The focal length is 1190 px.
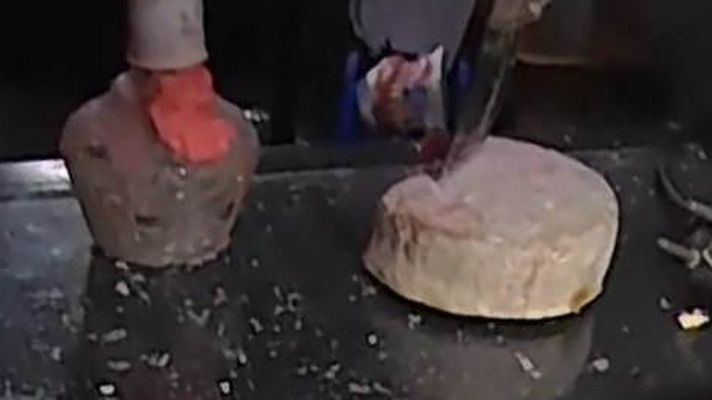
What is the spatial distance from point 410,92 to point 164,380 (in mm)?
538

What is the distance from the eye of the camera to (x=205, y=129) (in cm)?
44.1

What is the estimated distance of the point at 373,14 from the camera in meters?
0.92

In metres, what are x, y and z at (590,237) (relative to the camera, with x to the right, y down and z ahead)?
(0.086, 0.014, 0.445)

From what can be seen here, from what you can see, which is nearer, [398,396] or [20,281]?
[398,396]

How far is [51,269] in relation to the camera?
466mm

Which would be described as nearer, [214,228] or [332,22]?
[214,228]

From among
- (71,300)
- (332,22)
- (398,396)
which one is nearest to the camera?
(398,396)

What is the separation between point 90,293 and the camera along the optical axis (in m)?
0.45

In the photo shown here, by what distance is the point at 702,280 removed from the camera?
0.47m

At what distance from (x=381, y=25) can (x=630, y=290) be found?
492 millimetres

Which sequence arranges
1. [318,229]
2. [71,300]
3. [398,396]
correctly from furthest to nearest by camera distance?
[318,229]
[71,300]
[398,396]

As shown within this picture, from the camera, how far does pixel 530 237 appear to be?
0.44 m

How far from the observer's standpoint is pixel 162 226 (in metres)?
0.46

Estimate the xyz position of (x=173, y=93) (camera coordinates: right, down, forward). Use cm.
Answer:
(-6.7, -3.9, 43.8)

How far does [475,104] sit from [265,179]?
126 mm

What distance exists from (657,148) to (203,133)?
0.28m

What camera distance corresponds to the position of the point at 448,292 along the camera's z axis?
0.45 meters

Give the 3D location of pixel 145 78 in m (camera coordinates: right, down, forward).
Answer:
(-0.078, -0.045, 0.442)

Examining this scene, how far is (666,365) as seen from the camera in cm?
45.6

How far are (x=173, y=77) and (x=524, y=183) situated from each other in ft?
0.48

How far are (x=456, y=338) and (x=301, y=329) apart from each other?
57 mm

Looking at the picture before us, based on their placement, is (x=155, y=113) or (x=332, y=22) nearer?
(x=155, y=113)
